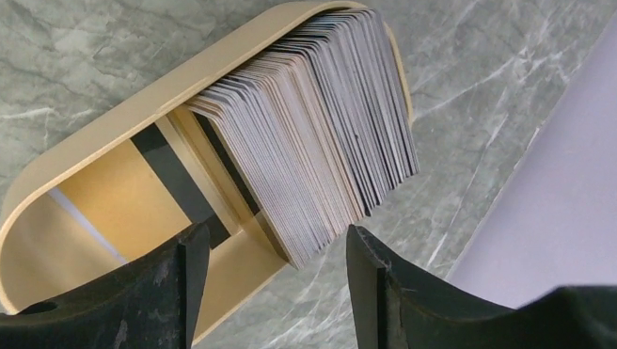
**Question:** Distance from camera to point column 600, row 153 minus distance to point column 173, row 261: what is it? Measure in mm.
**Answer:** Estimated 286 millimeters.

**Question:** Guess how far point column 571, row 61 is from the lens. Measure in mm.
**Answer:** Estimated at 366 millimeters.

**Question:** For this image, determine the depth of point column 324, row 134. Measure in mm.
**Answer:** Somewhere near 164 millimeters.

**Question:** Between point column 324, row 134 and point column 308, row 197, what's the distance? Measure in mm.
**Answer:** Around 28 millimeters.

**Question:** distance from camera to point column 126, row 169? Measure in mm.
**Answer:** I'd estimate 179 millimeters.

**Question:** Roughly how far is point column 571, row 61 from point column 482, row 141 in the actual scene? Measure in mm.
**Answer:** They're about 119 millimeters apart.

